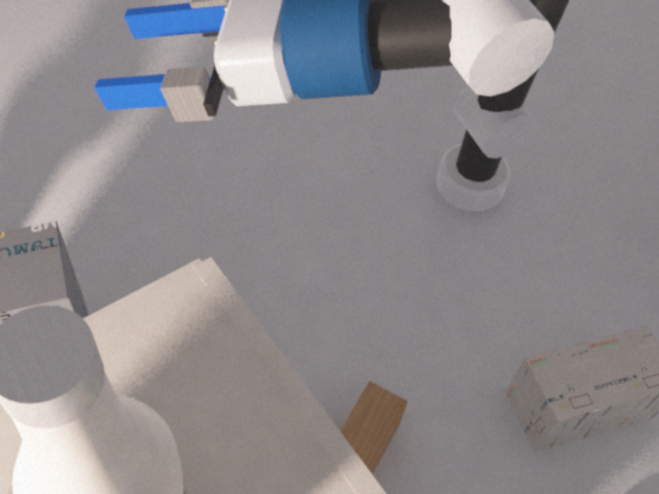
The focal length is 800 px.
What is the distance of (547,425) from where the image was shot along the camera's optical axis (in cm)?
69.6

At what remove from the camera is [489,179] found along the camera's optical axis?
0.871 metres

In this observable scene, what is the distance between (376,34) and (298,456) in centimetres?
25.8

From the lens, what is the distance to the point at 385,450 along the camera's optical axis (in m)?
0.722

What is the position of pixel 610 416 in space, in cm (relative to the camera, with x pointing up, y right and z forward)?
(-14.9, 24.6, 71.1)

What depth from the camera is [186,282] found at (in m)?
0.501

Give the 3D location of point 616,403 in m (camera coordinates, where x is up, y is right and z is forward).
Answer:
(-0.133, 0.243, 0.689)

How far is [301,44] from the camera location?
49.2 centimetres

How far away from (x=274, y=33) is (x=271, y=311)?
36.2 cm

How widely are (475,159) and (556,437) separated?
0.294 meters

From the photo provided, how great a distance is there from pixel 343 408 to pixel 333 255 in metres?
0.172

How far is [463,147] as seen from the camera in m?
0.849

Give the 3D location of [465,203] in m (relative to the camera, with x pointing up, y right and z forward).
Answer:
(0.048, 0.148, 0.876)

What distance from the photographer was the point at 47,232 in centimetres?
48.9

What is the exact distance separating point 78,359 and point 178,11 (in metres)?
0.400

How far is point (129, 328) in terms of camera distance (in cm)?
47.9

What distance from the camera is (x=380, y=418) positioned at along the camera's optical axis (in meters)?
0.685
